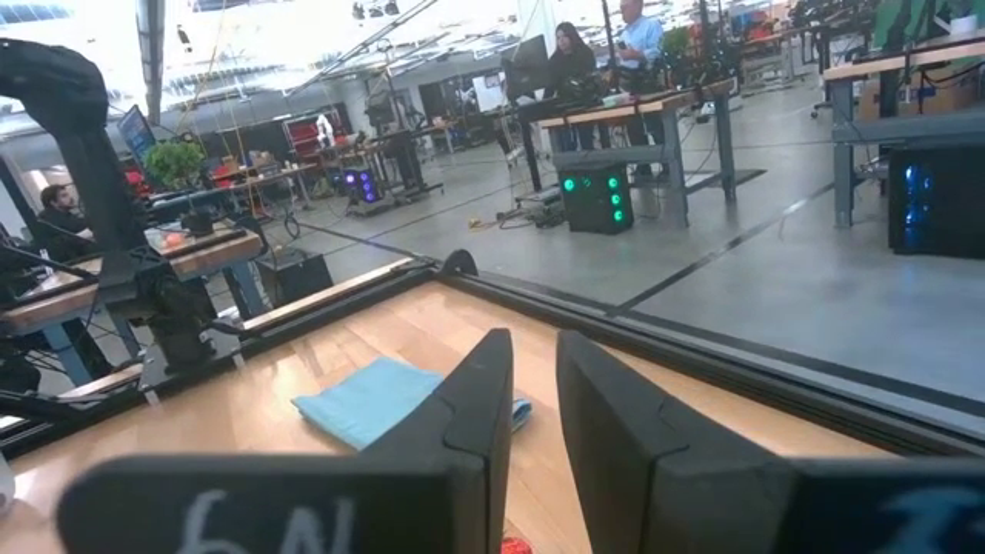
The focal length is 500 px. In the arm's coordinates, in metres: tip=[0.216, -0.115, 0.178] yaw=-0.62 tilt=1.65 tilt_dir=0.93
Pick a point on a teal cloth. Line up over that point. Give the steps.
Teal cloth: pixel (360, 407)
Going straight down, the gripper lands: below the image
Offset right in the image ~ -0.180 m
Offset up in the image ~ 0.323 m
Image right, in the arm's axes = (cos(yaw), sin(yaw)) = (cos(-0.62), sin(-0.62)) = (0.814, -0.581)
Image up, in the arm's axes = (-sin(yaw), cos(yaw)) = (0.581, 0.814)
Move = offset right * image right + offset up * image up = -0.180 * (0.814, -0.581) + 0.323 * (0.581, 0.814) = (0.041, 0.368) m
Target = tip + move = (0.216, -0.115) + (0.041, 0.368) = (0.257, 0.253) m
Length of the move = sqrt(0.041**2 + 0.368**2) = 0.370 m
Lined up before the move (within 0.02 m)? 0.370 >= 0.02, so no
